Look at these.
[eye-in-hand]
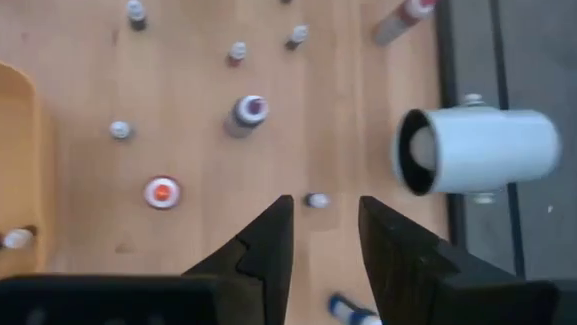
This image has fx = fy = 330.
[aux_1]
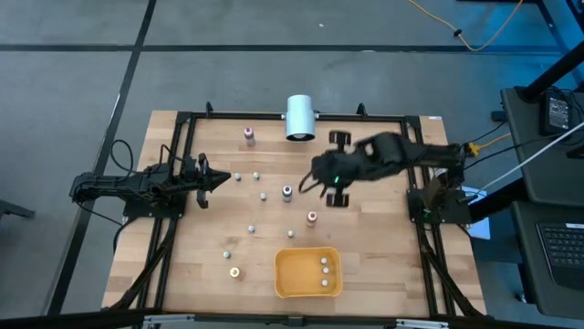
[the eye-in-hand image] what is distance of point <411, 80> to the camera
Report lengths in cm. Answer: approximately 52.3 cm
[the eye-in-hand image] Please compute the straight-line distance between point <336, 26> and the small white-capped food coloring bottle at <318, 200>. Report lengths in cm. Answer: approximately 26.3 cm
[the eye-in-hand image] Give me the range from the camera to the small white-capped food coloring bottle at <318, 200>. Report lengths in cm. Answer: approximately 41.5 cm
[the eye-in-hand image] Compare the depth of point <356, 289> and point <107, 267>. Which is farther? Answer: point <356, 289>
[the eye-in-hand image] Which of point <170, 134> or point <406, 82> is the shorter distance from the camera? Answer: point <170, 134>
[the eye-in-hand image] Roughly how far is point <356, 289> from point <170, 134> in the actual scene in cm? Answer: approximately 32.7 cm
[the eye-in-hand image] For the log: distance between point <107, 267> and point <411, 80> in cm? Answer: approximately 49.8 cm
